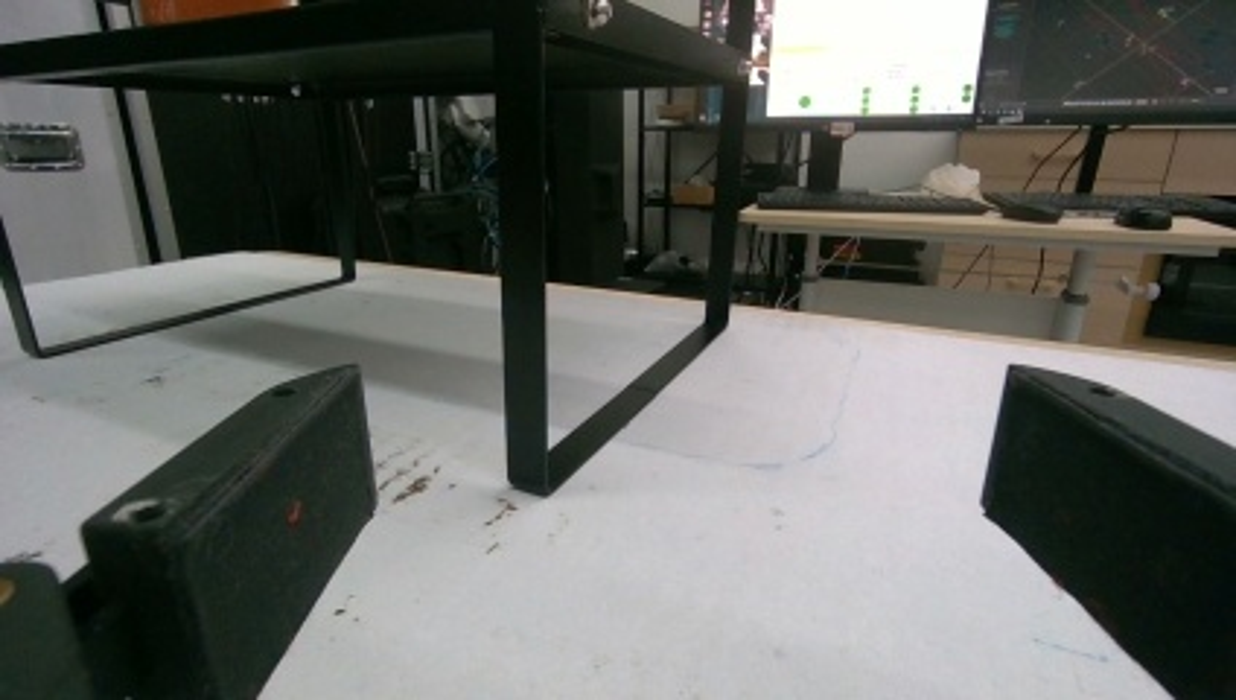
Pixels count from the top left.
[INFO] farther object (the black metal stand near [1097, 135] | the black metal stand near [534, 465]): the black metal stand near [1097, 135]
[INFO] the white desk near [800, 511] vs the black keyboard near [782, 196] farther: the black keyboard
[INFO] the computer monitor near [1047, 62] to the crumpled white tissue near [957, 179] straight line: 26.8 cm
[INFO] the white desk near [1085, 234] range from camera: 98.1 cm
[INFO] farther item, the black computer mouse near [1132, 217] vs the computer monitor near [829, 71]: the computer monitor
